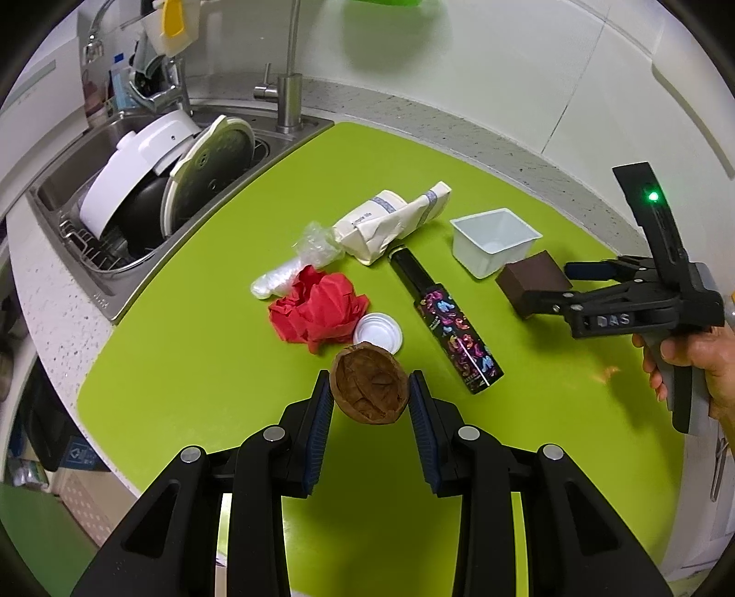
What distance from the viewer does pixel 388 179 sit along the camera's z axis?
29.8 centimetres

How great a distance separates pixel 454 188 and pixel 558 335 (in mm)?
210

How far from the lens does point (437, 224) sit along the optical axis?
0.887ft

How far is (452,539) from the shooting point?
0.432ft

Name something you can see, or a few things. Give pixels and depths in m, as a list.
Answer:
- walnut shell [370, 387]: 0.119 m

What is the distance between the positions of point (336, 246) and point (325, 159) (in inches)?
6.74

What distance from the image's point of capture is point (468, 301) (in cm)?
22.7

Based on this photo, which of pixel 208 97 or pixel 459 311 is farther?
pixel 208 97

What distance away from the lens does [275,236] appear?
0.230 meters

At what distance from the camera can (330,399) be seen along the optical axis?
4.17 inches

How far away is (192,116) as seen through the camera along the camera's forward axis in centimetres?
36.9

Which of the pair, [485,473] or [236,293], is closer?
[485,473]

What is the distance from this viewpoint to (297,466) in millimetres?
67

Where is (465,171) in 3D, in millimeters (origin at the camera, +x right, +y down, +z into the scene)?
(132, -195, 344)

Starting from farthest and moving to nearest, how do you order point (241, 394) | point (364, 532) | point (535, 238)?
point (535, 238) → point (241, 394) → point (364, 532)

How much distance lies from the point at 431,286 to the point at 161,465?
0.227 metres

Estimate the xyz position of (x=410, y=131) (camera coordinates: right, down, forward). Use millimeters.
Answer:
(62, -281, 375)

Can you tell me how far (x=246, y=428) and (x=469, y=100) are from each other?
1.516 feet
